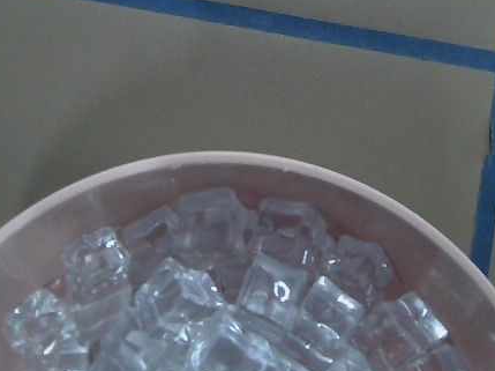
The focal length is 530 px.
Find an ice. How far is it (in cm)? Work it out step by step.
Pixel: (272, 290)
Edge pixels: (244, 279), (298, 301)
Size in the image = sqrt((298 - 244)**2 + (301 - 279)**2) = 58 px
Actual size ~ 2.1 cm
Depth = focal length * actual size / size in the image = 530 * 2.1 / 58 = 19.2 cm
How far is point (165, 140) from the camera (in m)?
0.252
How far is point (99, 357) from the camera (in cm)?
20.0
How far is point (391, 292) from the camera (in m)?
0.203
